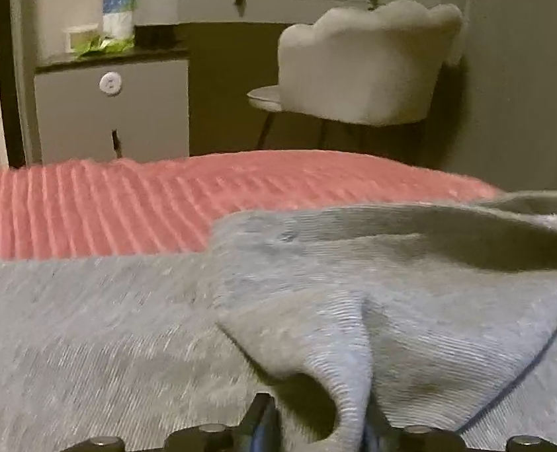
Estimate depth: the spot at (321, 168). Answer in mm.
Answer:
448 mm
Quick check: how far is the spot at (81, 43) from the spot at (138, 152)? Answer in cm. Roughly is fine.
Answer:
44 cm
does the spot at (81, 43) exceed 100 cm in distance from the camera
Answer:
yes
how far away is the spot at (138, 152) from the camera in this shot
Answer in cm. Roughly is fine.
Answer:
130 cm
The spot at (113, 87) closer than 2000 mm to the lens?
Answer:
yes
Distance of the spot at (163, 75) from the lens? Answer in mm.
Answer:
1226 mm
